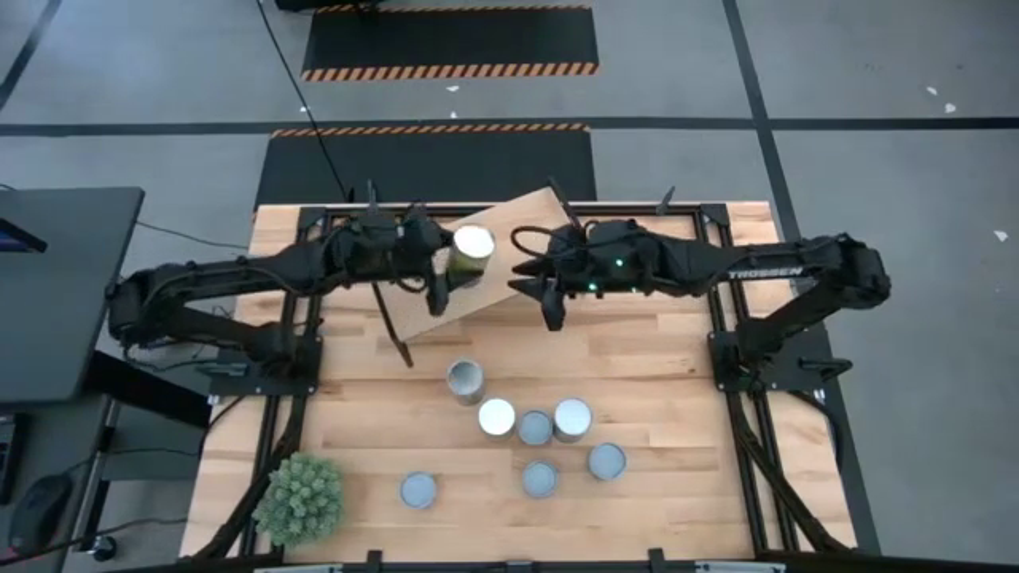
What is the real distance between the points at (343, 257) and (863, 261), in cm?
71.3
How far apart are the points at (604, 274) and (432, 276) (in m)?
0.265
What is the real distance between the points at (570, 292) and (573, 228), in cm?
9.9
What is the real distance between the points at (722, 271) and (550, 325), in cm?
24.4
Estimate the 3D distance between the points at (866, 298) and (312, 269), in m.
0.752
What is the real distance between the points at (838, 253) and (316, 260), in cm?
70.1
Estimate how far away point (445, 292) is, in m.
0.755
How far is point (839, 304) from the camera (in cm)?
70.7
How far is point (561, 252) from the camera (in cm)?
69.7
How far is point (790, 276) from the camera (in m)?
0.676
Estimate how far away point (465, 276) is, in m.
0.807
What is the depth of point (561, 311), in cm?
71.5
